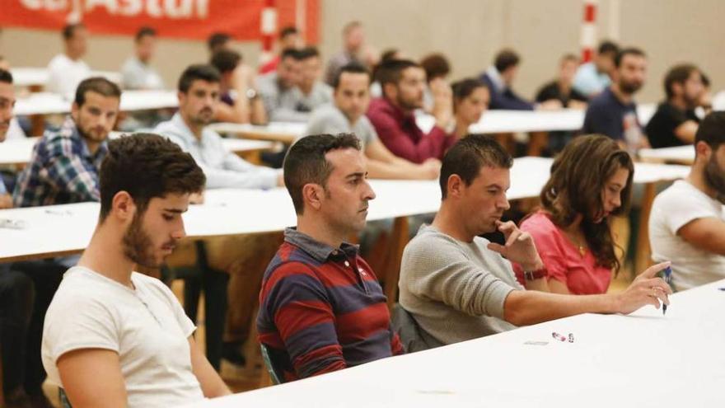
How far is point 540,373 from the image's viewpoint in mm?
3159

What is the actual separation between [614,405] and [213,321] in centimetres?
319

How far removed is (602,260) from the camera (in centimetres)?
470

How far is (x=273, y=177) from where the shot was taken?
6633 mm

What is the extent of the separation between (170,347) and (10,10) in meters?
11.8

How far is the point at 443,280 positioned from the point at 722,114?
1846 mm

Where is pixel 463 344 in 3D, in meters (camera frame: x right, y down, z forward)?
(0.20, 0.27, 3.47)

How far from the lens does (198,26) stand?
51.5ft

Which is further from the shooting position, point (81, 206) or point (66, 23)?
point (66, 23)

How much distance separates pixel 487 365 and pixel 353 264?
0.56 m

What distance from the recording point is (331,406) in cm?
277

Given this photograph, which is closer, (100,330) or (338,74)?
(100,330)

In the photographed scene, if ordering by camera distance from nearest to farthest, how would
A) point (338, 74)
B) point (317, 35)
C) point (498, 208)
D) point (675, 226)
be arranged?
point (498, 208) → point (675, 226) → point (338, 74) → point (317, 35)

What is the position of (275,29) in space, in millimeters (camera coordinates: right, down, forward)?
(-772, -1552, 15716)

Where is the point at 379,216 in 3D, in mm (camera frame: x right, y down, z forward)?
(56, 41, 5816)

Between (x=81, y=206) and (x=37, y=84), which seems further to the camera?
(x=37, y=84)

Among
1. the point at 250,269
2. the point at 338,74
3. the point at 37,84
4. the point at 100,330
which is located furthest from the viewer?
the point at 37,84

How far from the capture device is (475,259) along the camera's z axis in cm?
404

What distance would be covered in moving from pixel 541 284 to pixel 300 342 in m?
1.10

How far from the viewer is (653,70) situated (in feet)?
51.8

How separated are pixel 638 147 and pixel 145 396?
739 centimetres

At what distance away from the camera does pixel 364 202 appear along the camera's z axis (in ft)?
12.3

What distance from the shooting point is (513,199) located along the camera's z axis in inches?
255
